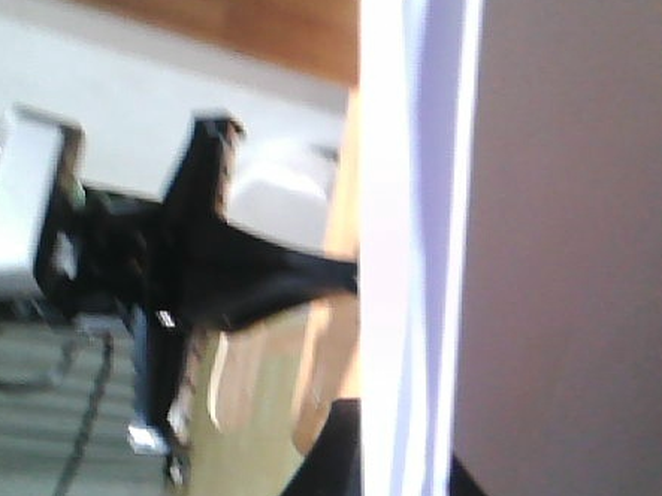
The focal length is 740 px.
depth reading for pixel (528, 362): 16.4 cm
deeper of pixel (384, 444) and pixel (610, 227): pixel (610, 227)
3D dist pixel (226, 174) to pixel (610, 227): 21.6 cm
